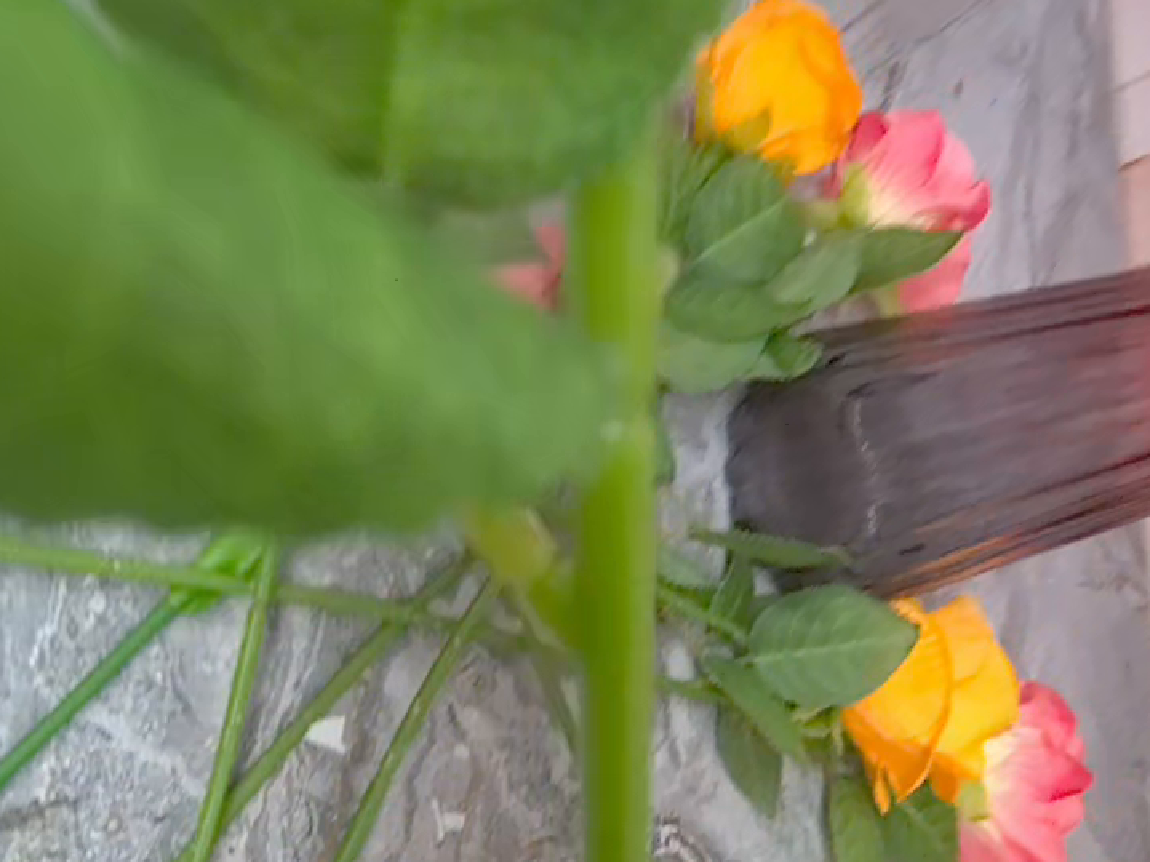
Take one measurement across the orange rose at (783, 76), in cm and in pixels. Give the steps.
Real span: about 5.4 cm
Edge pixels: (752, 152), (812, 6)
Span in pixels = sqrt((812 - 752)^2 + (152 - 6)^2) = 158 px
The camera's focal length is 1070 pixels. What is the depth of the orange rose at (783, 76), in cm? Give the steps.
Depth = focal length * real span / span in pixels = 1070 * 5.4 / 158 = 36.6 cm
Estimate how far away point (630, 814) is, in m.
0.09
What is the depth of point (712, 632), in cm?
39.6
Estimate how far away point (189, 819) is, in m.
0.29
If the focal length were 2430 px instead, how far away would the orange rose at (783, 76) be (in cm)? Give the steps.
Depth = focal length * real span / span in pixels = 2430 * 5.4 / 158 = 83.1 cm
